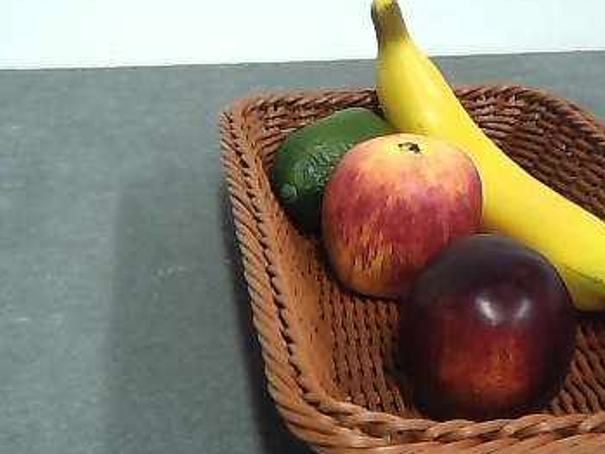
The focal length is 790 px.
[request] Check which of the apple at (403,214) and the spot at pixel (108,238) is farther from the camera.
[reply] spot at pixel (108,238)
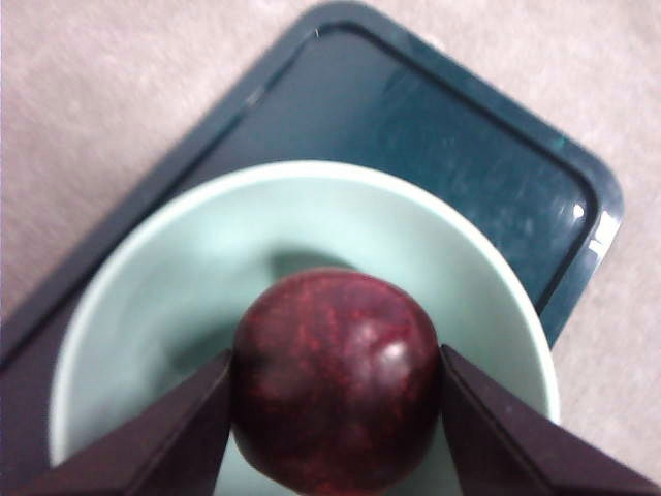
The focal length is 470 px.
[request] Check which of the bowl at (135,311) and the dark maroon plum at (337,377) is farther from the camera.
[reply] bowl
